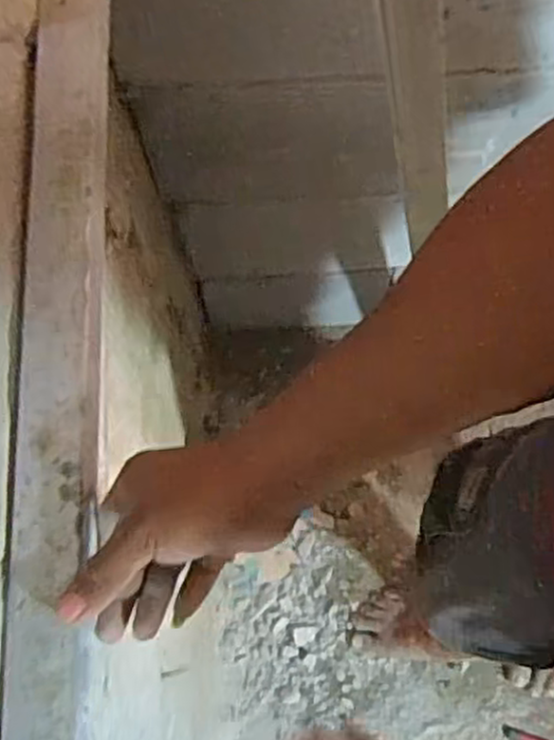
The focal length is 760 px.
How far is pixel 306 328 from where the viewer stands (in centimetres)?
132.1

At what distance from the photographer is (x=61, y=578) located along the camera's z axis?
0.379 meters

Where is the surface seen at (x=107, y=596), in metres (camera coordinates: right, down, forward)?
(-0.083, 0.111, 0.369)

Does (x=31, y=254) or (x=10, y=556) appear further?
(x=31, y=254)

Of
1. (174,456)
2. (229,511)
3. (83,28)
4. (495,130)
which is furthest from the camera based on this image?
(495,130)

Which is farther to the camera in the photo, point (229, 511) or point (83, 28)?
point (83, 28)

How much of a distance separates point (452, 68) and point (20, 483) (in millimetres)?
546

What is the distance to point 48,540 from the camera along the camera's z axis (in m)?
0.386

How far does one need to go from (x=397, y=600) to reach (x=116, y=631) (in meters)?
0.857

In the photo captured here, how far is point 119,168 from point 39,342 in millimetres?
346

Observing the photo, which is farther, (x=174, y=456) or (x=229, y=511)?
(x=174, y=456)

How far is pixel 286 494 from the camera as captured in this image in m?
0.359

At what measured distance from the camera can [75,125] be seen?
468 millimetres

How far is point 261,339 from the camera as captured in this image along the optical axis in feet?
4.358

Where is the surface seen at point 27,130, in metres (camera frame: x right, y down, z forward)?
(-0.157, -0.150, 0.493)

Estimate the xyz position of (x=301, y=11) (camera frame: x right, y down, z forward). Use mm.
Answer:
(21, -302, 665)

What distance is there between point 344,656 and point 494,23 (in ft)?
2.915

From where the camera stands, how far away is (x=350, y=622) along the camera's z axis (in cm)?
117.1

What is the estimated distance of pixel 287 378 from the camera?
4.400 feet

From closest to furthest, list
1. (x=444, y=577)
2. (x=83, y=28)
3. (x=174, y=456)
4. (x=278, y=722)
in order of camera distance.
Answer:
(x=174, y=456), (x=83, y=28), (x=444, y=577), (x=278, y=722)

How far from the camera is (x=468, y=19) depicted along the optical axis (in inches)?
25.99

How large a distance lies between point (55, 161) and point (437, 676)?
0.981 metres

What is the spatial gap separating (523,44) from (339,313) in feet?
2.005
